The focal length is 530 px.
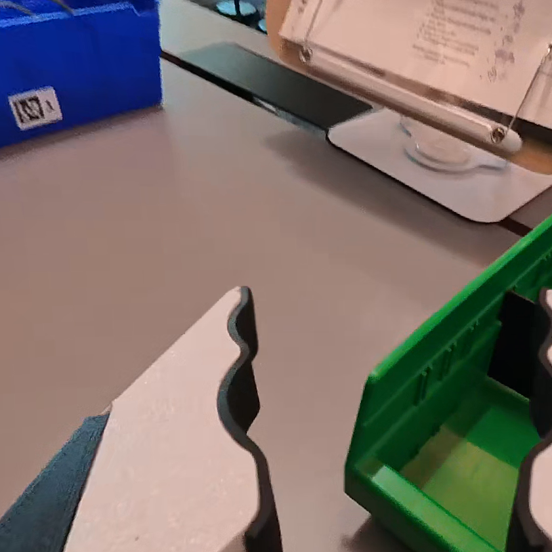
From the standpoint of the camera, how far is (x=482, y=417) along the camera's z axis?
316 mm

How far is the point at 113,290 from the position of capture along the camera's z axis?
42.1 centimetres

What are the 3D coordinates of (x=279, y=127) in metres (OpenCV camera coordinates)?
(0.014, -0.162, 0.630)

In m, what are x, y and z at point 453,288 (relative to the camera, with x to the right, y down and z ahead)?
(0.149, 0.012, 0.417)

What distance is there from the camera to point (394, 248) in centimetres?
46.0

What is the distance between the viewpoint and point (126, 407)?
0.096m

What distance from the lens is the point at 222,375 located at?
0.330 feet

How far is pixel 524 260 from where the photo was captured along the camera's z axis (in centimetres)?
29.9

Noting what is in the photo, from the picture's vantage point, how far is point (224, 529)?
7.0 cm

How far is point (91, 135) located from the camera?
599mm

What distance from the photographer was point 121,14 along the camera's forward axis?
57.3 cm
